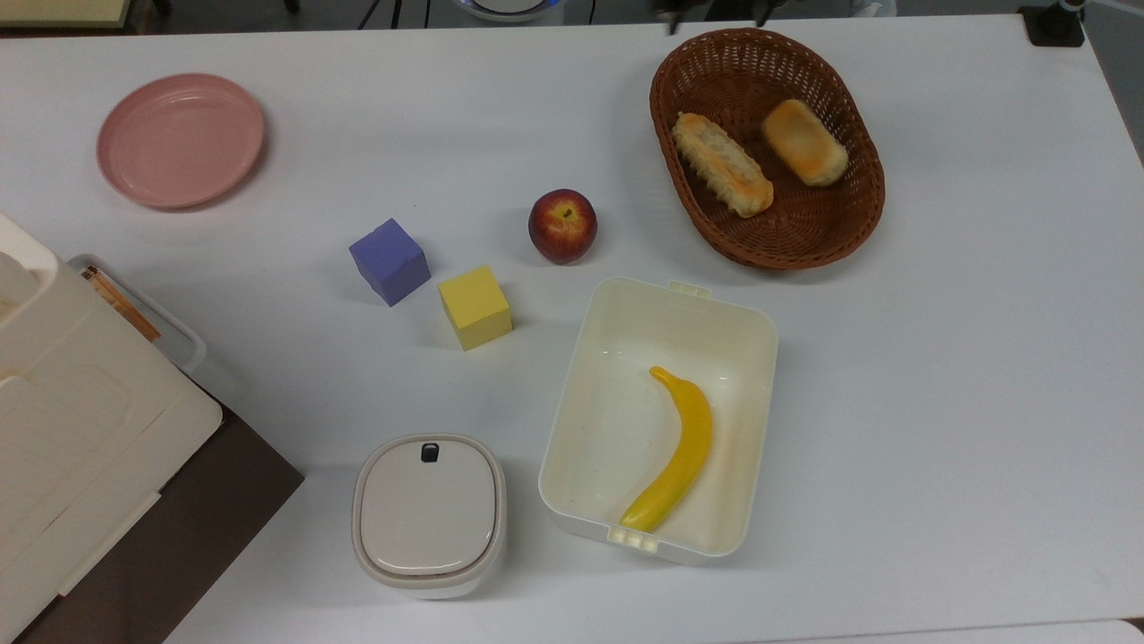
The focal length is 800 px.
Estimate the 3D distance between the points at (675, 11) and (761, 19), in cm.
9.0
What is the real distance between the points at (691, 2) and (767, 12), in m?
0.09
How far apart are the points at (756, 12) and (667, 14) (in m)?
0.09
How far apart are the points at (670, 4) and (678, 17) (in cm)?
1.9
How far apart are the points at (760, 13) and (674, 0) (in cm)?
9.2
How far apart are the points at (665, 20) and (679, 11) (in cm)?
2.5
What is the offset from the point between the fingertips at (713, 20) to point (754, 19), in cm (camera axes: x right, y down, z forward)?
3.8, -0.1, 0.1
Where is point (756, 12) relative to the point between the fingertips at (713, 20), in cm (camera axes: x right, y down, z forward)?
3.8, -0.5, -0.5
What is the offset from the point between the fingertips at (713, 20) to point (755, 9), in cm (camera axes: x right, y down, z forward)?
3.8, -0.9, -0.2
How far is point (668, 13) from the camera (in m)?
0.69
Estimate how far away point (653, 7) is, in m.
0.67
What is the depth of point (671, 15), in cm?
69.6
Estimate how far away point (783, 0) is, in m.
0.68
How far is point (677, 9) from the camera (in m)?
0.68
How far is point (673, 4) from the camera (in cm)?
67.6
